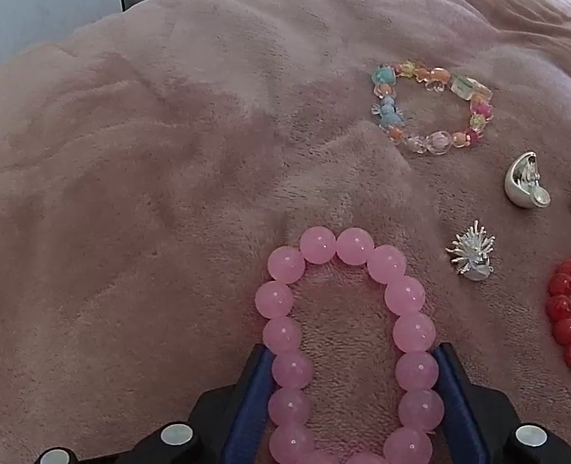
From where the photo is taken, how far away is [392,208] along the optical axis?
0.149 meters

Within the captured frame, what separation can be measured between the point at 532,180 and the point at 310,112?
0.344 feet

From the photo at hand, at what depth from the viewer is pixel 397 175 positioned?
0.163 meters

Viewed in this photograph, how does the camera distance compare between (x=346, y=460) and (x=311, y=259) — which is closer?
(x=346, y=460)

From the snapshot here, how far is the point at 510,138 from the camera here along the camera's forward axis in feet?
0.602

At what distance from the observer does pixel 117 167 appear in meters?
0.153

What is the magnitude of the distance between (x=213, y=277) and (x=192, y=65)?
13.3 cm

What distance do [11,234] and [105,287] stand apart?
0.161 ft

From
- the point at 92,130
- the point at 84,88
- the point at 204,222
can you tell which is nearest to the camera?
the point at 204,222

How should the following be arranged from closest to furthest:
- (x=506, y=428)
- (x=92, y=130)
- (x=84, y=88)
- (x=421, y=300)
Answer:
(x=506, y=428), (x=421, y=300), (x=92, y=130), (x=84, y=88)

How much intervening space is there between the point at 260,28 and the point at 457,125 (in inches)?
5.19

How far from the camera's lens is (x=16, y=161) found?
6.16 inches

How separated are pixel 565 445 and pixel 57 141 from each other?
20.2cm

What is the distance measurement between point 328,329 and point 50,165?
0.129 metres

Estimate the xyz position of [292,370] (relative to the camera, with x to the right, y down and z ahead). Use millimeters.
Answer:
(1, 37, 108)

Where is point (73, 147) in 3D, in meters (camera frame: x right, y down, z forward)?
(-0.090, -0.036, 0.159)

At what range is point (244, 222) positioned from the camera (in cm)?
14.7

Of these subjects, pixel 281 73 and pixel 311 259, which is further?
pixel 281 73

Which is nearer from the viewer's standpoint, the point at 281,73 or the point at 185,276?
the point at 185,276

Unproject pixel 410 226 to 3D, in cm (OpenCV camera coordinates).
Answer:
(4.4, -0.2, 14.4)

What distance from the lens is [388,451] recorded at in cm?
9.2

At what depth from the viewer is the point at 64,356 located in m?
0.107

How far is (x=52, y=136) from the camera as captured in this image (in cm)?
16.5
